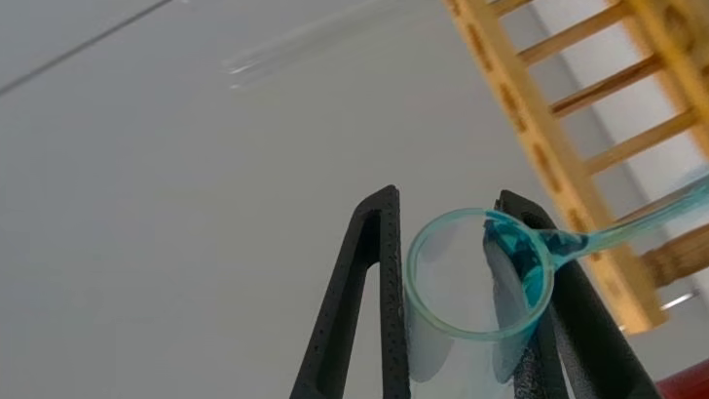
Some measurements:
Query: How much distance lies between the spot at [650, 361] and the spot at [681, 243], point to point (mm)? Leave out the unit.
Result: 219
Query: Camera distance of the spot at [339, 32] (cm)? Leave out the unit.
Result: 50.5
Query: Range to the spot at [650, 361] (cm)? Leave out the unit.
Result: 40.4
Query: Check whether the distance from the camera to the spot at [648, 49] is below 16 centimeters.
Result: no
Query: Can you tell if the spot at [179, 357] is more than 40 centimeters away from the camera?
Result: yes
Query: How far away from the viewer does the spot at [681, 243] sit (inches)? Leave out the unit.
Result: 8.7
